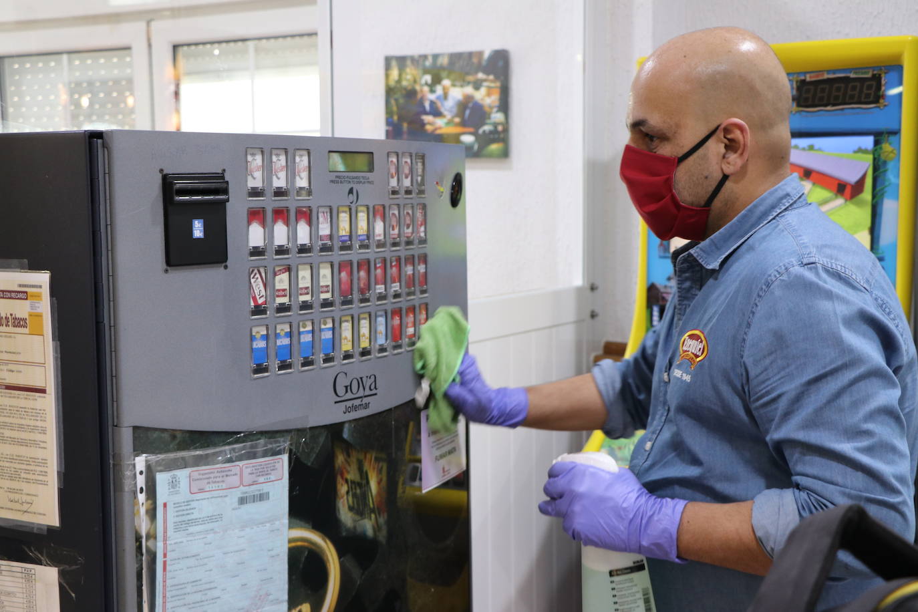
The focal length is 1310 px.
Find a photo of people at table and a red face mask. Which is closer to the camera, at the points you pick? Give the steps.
Photo of people at table: at (449, 100), depth ~ 240.9 cm
Red face mask: at (662, 193), depth ~ 174.4 cm
Depths: 174.4 < 240.9
Closer to the camera: red face mask
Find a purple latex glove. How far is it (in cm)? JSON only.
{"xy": [613, 509], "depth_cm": 171.1}
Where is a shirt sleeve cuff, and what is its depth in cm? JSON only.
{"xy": [613, 399], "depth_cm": 202.0}
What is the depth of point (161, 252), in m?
1.422
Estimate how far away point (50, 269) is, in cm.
141.2
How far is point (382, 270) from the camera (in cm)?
163.1
